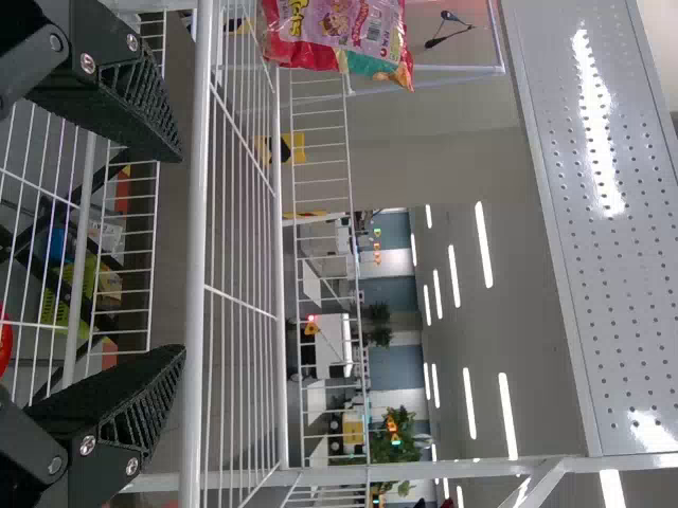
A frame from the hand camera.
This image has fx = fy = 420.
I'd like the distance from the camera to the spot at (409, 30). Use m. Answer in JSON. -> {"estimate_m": 1.81}
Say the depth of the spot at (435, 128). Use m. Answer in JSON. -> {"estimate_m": 1.68}
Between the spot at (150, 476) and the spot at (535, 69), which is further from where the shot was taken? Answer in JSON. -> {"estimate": "spot at (535, 69)"}
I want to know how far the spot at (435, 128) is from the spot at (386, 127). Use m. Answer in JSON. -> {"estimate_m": 0.20}
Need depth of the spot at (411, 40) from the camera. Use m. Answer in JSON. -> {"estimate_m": 1.80}
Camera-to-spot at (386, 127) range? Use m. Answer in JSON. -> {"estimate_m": 1.70}
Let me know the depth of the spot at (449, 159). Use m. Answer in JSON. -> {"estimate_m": 1.85}
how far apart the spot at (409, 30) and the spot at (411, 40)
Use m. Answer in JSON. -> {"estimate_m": 0.06}
